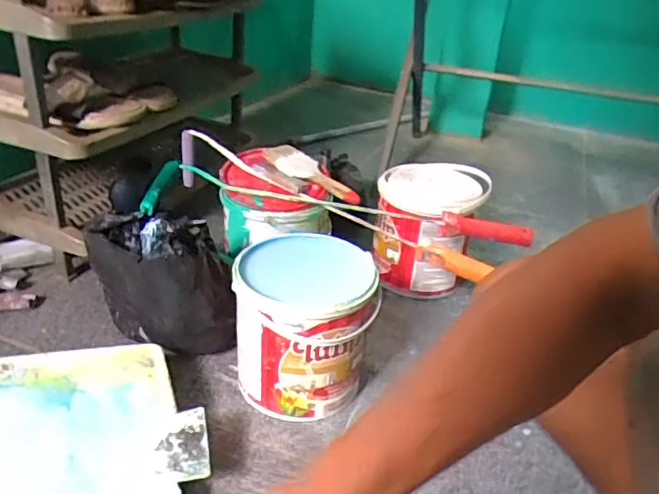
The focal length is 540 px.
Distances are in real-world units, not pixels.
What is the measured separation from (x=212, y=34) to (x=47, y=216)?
0.569 meters

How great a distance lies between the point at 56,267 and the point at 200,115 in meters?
0.631

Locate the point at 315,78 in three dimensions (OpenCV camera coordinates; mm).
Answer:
(-63, -770, 2476)

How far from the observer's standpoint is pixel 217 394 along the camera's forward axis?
29.73 inches

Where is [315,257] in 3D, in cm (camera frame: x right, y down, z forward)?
(-1.9, 1.4, 72.0)

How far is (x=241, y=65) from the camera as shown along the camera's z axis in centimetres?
137.6

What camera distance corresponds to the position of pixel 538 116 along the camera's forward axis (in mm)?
1973

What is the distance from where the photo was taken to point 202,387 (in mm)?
762

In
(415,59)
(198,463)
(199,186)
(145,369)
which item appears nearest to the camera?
(198,463)

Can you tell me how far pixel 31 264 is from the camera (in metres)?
0.982

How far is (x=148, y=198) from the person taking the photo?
829 millimetres

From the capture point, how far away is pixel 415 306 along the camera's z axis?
3.241 feet

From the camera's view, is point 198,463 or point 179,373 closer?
point 198,463

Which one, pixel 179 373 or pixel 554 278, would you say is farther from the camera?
pixel 179 373

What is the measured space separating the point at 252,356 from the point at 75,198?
56.8 cm

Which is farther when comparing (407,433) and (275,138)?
(275,138)

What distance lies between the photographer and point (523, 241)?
2.764 ft

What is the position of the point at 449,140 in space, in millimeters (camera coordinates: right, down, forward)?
(403, -358, 1814)

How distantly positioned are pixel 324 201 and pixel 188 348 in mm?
302

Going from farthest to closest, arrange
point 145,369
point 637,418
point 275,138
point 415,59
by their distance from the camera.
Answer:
point 275,138 > point 415,59 > point 145,369 > point 637,418

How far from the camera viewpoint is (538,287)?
0.282 m

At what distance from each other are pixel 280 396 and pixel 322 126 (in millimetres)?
1692

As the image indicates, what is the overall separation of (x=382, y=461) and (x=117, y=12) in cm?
84.2
